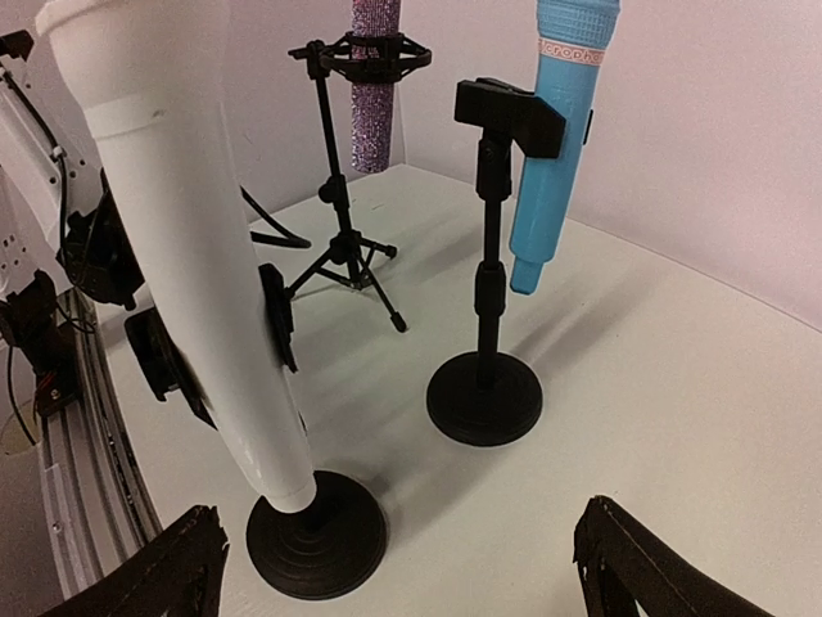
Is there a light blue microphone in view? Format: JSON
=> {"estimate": true}
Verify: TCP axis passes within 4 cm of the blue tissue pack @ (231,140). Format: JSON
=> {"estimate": null}
